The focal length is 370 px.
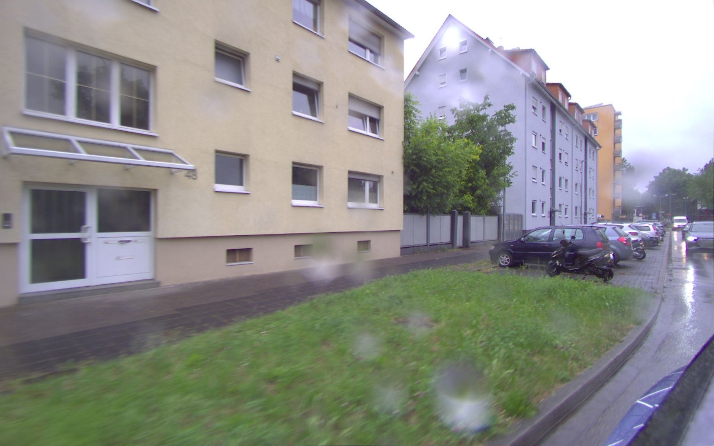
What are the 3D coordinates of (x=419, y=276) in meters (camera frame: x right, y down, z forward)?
(1.54, 1.27, 8.44)

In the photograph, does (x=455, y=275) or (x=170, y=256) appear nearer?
(x=170, y=256)

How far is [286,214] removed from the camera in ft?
35.5

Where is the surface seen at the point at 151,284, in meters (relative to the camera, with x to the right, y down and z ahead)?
(-4.34, 1.37, 7.98)

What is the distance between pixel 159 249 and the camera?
825 centimetres

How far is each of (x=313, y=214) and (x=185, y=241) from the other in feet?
13.1

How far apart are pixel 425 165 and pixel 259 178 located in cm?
855

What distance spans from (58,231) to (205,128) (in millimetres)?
3623

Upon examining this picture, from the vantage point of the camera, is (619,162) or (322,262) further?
(619,162)

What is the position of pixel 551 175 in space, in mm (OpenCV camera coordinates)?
(18325, -3859, 34002)

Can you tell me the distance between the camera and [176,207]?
8.43 metres

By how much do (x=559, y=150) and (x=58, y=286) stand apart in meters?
40.2

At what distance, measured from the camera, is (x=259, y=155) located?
1011cm

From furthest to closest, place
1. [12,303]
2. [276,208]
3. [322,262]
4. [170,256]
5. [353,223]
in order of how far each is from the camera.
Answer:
1. [353,223]
2. [322,262]
3. [276,208]
4. [170,256]
5. [12,303]

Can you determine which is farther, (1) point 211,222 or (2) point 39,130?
(1) point 211,222

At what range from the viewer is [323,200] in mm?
11968

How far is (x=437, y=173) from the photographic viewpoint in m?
15.7

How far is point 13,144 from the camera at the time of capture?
639cm

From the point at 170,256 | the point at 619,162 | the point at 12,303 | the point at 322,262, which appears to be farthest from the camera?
the point at 619,162

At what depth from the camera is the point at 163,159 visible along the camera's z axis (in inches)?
324

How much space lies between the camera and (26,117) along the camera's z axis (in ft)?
21.2

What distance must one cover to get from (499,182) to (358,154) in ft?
46.2

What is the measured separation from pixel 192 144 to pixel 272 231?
120 inches
